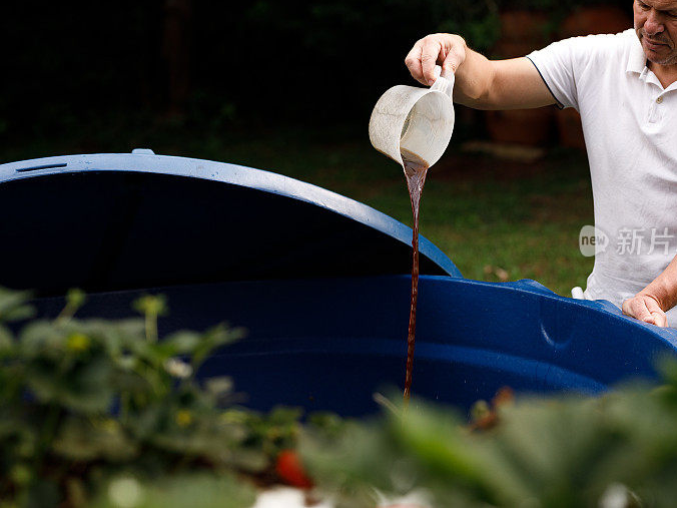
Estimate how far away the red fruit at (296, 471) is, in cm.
70.9
